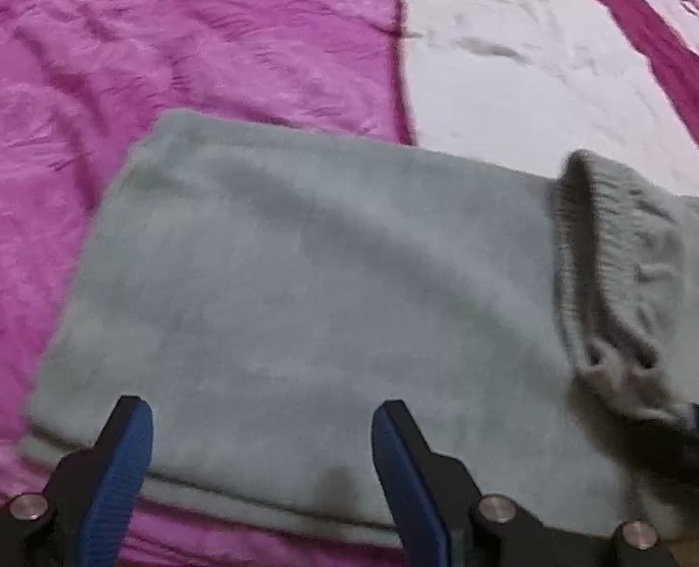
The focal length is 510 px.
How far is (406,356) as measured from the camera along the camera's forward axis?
16.4 cm

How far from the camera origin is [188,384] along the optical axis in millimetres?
137

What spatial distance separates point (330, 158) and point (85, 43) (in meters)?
0.151

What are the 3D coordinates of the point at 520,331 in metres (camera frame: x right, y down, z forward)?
(0.064, 0.018, 0.180)

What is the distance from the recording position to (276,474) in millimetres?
133

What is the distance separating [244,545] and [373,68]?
245 mm

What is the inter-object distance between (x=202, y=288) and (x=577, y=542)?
0.413 feet

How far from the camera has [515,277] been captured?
7.70 inches

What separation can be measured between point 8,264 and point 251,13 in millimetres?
213

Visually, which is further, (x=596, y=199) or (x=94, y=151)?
(x=596, y=199)

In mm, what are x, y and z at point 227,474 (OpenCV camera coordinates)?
(-32, 53, 129)

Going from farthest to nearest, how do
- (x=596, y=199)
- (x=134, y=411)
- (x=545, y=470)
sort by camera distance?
(x=596, y=199), (x=545, y=470), (x=134, y=411)

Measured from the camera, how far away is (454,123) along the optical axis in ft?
0.841

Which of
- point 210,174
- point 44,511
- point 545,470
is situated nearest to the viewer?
point 44,511

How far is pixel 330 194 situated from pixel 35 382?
0.122 meters

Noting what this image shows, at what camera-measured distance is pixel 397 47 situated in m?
0.297

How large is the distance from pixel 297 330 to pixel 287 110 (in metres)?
0.113

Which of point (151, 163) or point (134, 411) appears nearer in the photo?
point (134, 411)

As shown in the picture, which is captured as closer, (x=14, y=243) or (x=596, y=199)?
(x=14, y=243)

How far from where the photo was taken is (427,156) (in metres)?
0.218

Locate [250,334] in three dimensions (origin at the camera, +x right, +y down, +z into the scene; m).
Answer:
(-0.030, 0.016, 0.151)

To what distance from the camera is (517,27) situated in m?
0.375

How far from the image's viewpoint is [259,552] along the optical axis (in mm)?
128
